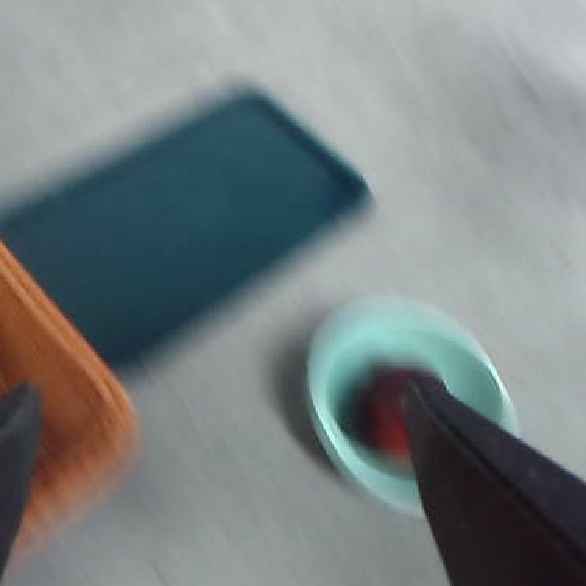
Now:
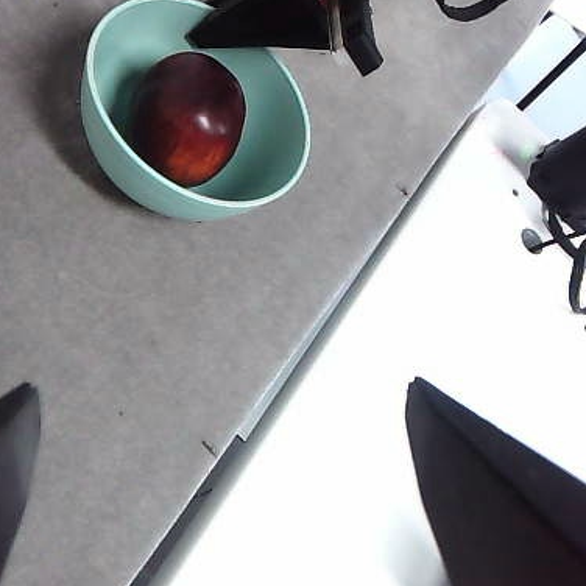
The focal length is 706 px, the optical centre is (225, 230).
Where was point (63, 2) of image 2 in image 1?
[301, 301]
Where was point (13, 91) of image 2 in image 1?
[266, 380]
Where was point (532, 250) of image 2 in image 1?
out of view
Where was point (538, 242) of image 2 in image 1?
out of view
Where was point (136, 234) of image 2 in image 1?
[366, 502]
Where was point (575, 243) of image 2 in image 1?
out of view
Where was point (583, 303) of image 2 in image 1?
out of view
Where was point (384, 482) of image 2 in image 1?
out of view
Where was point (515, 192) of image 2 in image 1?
out of view
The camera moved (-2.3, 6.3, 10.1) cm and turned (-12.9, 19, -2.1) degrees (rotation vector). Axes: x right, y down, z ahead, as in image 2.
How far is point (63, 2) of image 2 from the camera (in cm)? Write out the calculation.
Same point in image 1: (301, 301)
Lens distortion: small
With the camera's turn undone = (301, 301) rotated by (12.9, -19, 2.1) degrees = (63, 138)
Shift in y = 138 − 2 = 136 px
Pixels from centre = 138 − 230 = -92 px
Depth = (focal length × move down − pixels from centre × move ahead) / shift = (706 × 6.3 − (-92) × 10.1) / 136 = (4447.8 − (-929.2)) / 136 = 5377 / 136 = 39.5 cm
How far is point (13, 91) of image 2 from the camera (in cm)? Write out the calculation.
Same point in image 1: (266, 380)
Lens distortion: small
With the camera's turn undone = (266, 380) rotated by (12.9, -19, 2.1) degrees = (25, 217)
Shift in y = 217 − 91 = 126 px
Pixels from centre = 217 − 230 = -13 px
Depth = (focal length × move down − pixels from centre × move ahead) / shift = (706 × 6.3 − (-13) × 10.1) / 126 = (4447.8 − (-131.3)) / 126 = 4579.1 / 126 = 36.3 cm
